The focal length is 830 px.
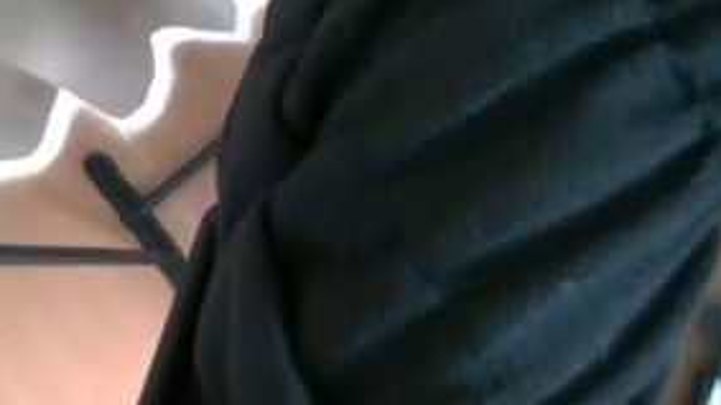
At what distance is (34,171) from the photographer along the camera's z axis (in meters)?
1.30

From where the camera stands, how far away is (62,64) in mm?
1058

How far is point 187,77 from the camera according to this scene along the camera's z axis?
1279 mm

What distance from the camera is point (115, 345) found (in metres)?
1.28

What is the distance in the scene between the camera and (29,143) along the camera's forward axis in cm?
126.8

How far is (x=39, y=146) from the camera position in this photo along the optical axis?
1.29 m
